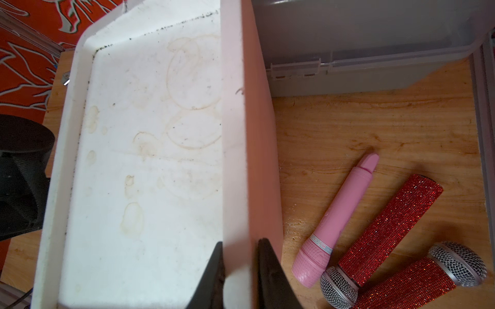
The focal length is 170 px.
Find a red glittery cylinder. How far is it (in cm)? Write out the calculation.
Position in the image: (420, 191)
Edges: (348, 275), (430, 179)
Apparent size = √((430 - 348)² + (275 - 179)²) = 126 px
True size ≈ 18.1 cm
Depth = focal length × true size / apparent size = 170 × 18.1 / 126 = 24.4 cm
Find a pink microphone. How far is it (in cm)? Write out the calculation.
Position in the image: (312, 260)
Edges: (300, 282), (366, 154)
Apparent size = √((366 - 300)² + (282 - 154)²) = 144 px
True size ≈ 22.9 cm
Depth = focal length × true size / apparent size = 170 × 22.9 / 144 = 27.0 cm
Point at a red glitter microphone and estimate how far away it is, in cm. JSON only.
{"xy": [444, 273], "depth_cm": 23.7}
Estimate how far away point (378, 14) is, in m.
0.177
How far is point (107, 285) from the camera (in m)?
0.129
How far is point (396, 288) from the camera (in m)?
0.255
